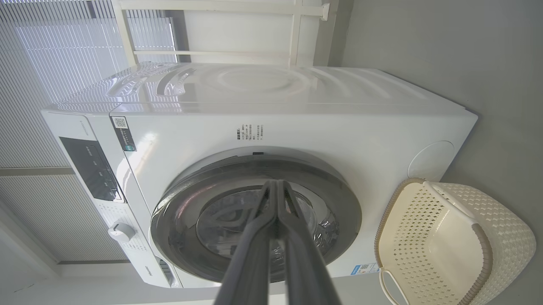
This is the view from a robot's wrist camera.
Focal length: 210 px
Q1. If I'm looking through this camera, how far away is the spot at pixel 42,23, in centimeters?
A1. The depth is 97.2cm.

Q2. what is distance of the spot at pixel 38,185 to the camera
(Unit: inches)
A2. Its depth is about 53.6in.

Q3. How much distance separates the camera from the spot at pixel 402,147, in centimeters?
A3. That's 42.7cm.

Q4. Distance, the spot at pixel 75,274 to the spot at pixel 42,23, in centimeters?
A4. Looks like 189.7cm.

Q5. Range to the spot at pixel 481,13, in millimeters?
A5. It's roughly 401mm from the lens.

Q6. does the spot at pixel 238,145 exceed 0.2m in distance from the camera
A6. Yep.

